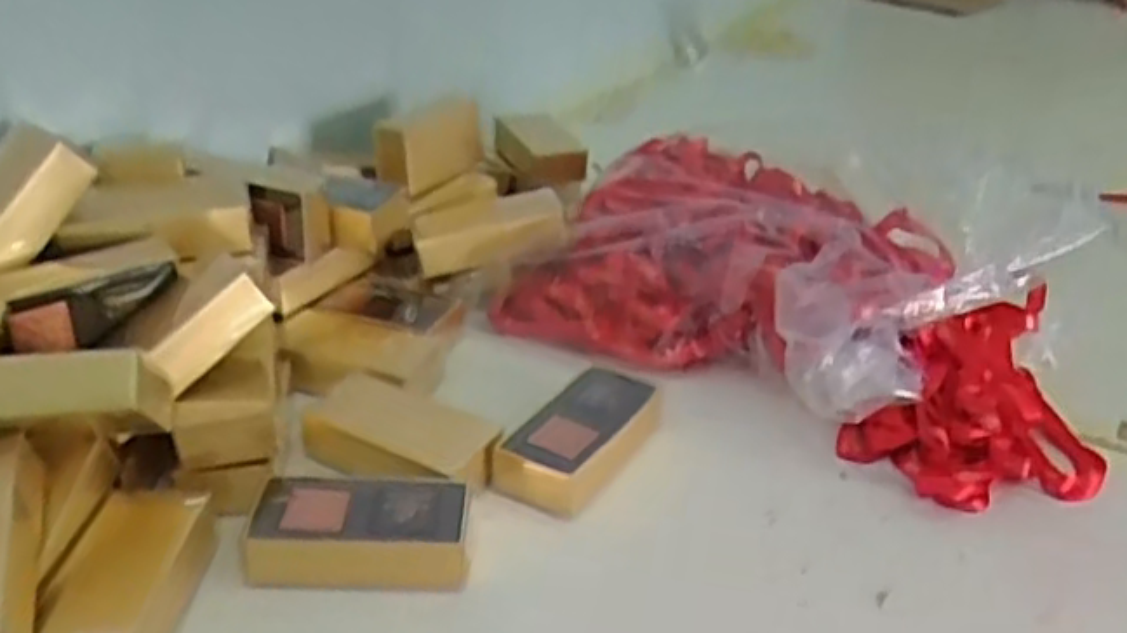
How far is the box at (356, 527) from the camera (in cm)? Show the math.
Edges: (245, 530), (466, 536)
Physical size ~ 12.0 cm
Size in pixels = sqrt((466 - 245)**2 + (536 - 530)**2) = 221 px
Focal length ~ 1040 px
Depth = focal length * physical size / size in pixels = 1040 * 12.0 / 221 = 56.5 cm
